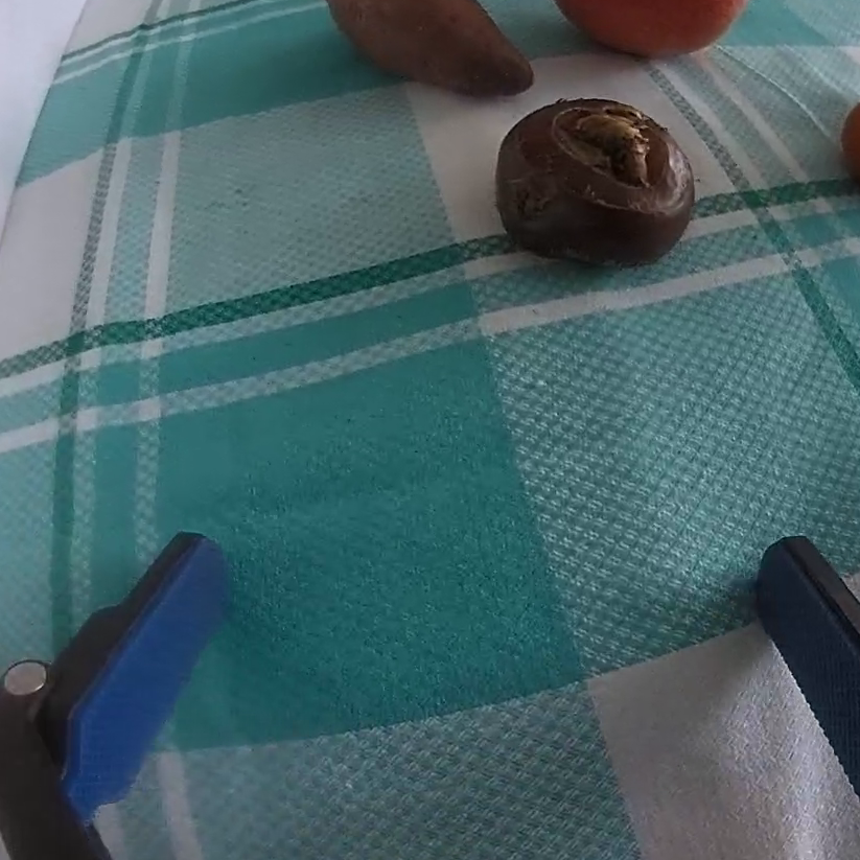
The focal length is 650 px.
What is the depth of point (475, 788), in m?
0.089
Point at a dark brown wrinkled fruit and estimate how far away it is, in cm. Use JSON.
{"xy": [595, 183], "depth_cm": 13.0}
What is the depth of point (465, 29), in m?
0.169
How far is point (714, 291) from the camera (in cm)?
14.2
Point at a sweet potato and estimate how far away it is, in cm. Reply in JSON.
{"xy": [402, 8], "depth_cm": 16.9}
